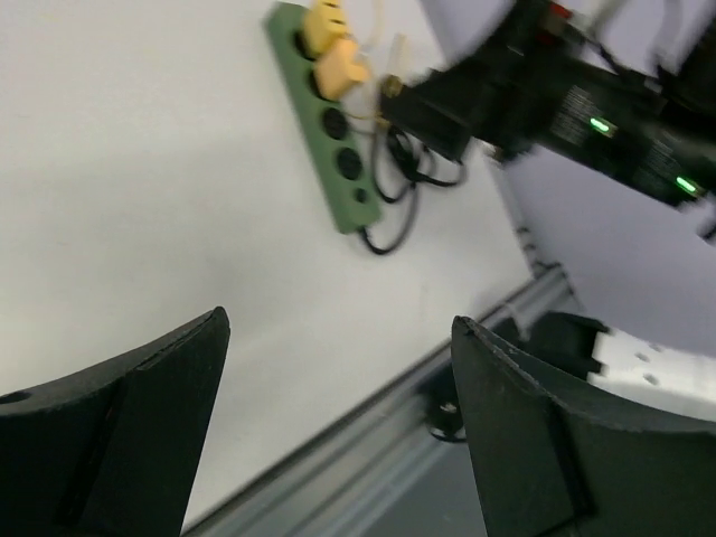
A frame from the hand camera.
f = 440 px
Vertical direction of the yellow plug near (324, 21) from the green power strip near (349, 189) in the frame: up
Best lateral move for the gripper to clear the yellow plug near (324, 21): right.
